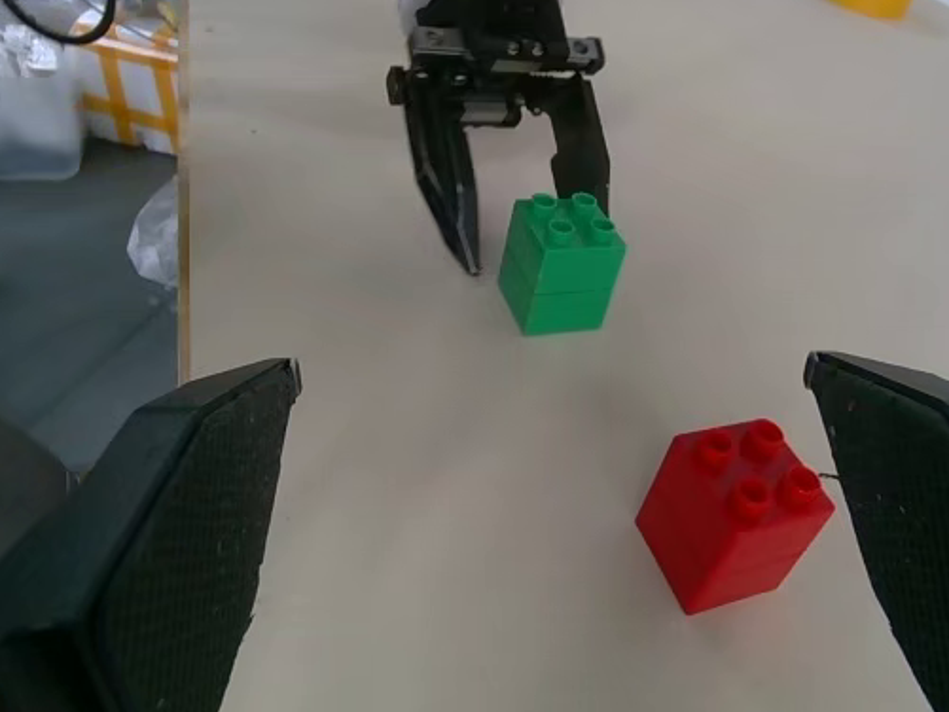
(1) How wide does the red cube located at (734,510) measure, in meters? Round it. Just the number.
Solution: 0.05
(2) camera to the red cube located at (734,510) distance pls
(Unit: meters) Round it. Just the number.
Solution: 0.17
